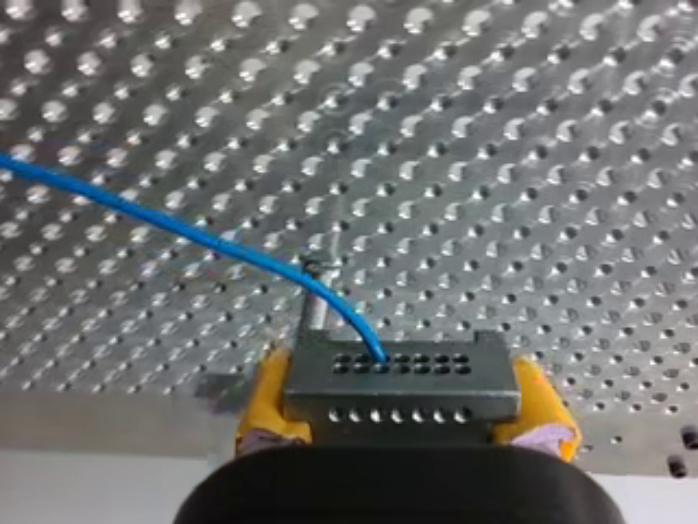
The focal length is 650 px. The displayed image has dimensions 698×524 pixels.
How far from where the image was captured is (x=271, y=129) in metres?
0.26

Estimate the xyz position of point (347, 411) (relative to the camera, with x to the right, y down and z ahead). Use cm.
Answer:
(0.0, 2.9, 12.6)

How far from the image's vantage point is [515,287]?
0.30 m

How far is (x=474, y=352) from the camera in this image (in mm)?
134

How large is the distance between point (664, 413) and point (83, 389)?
12.87 inches

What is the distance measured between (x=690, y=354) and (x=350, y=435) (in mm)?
260

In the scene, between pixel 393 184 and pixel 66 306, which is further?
pixel 66 306

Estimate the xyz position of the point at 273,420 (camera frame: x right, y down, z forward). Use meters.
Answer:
(-0.015, 0.031, 0.127)

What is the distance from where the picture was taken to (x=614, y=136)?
250mm

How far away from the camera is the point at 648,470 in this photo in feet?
1.29

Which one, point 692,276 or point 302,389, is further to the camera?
point 692,276

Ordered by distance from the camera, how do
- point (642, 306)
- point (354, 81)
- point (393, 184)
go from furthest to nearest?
point (642, 306) > point (393, 184) > point (354, 81)

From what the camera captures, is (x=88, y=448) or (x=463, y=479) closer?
(x=463, y=479)

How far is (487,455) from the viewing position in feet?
0.30

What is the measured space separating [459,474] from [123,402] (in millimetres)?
337

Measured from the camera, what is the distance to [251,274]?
1.032 ft

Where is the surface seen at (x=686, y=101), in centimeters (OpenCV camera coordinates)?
(12.4, -5.9, 23.7)

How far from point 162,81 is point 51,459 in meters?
0.29

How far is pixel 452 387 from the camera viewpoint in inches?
4.91

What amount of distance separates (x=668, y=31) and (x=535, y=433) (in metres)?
0.17

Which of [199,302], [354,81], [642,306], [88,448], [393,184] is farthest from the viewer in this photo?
[88,448]

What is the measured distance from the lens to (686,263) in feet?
0.94

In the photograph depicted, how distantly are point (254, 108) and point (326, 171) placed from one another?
0.124ft
